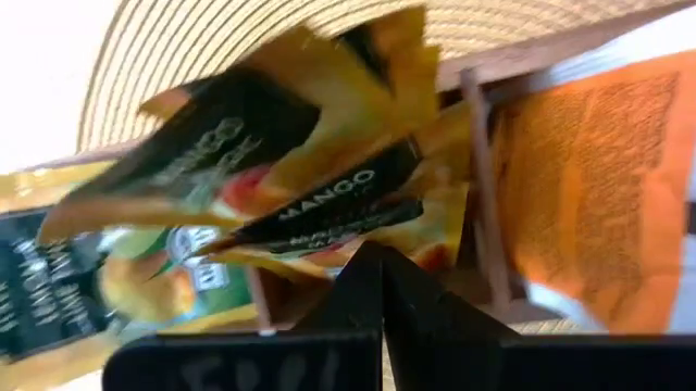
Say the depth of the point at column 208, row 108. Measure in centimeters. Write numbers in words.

seven centimetres

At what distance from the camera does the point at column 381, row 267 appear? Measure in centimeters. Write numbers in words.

nine centimetres

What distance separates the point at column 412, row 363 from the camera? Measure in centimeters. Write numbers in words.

seven centimetres

